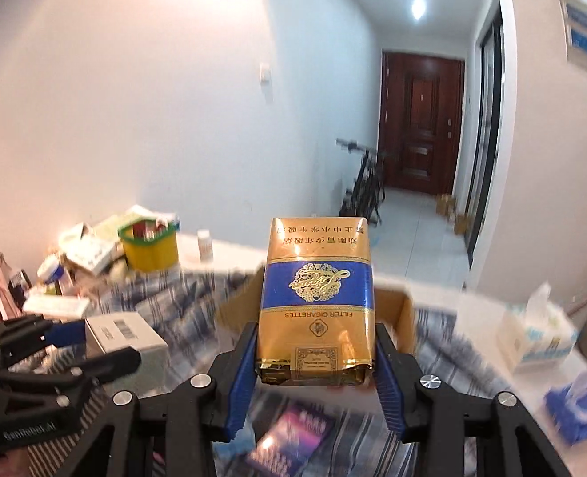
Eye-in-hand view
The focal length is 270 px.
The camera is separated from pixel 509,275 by 1.18 meters.
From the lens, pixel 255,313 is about 0.36 meters away.
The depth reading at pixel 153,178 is 0.85 meters.
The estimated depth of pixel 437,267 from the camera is 1.97 meters.
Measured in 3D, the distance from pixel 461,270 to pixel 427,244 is 0.49 meters.
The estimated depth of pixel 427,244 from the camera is 2.33 meters.
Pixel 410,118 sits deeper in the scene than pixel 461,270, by 1.51 meters.
